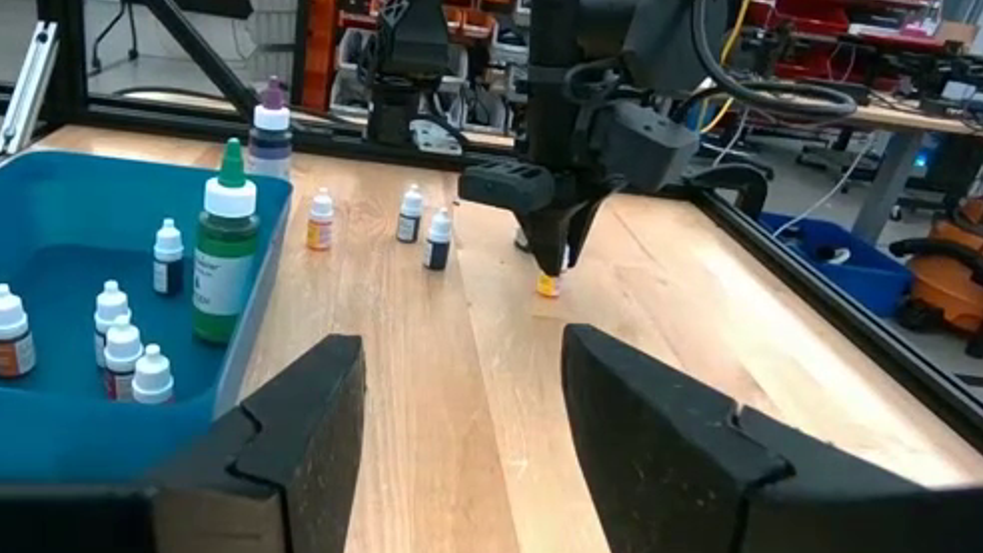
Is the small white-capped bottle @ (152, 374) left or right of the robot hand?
Left
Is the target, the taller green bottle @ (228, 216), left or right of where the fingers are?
Left
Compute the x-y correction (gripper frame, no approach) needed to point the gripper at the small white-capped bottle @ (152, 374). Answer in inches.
Left: 4.7 in / down: 3.8 in
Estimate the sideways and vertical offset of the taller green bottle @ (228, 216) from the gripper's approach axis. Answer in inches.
Left: 4.1 in / down: 2.1 in
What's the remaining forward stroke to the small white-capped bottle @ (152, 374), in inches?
Around 5.6 in
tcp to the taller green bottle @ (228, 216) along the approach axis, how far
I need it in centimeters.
Around 22.9 cm
